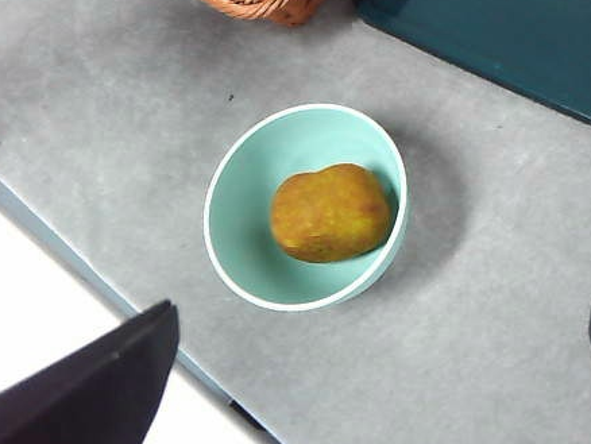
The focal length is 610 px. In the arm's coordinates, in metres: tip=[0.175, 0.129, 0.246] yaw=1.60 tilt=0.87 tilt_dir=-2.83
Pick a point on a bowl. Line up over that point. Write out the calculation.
Bowl: at (250, 222)
Going straight down, the gripper lands at: (519, 413)
Offset right in the picture ≈ -0.148 m
Offset up in the picture ≈ 0.109 m
Picture right, in the arm's axes = (cos(yaw), sin(yaw)) = (cos(1.60), sin(1.60)) = (-0.029, 1.000)
Picture up, in the arm's axes = (-sin(yaw), cos(yaw)) = (-1.000, -0.029)
Move = offset right · picture right + offset up · picture up = -0.148 · (-0.029, 1.000) + 0.109 · (-1.000, -0.029) = (-0.105, -0.151) m
Goal = tip + move = (0.175, 0.129) + (-0.105, -0.151) = (0.070, -0.022) m
Length of the move = √((-0.105)² + (-0.151)²) = 0.184 m
Lined up before moving (within 0.02 m)? 0.184 ≥ 0.02, so no
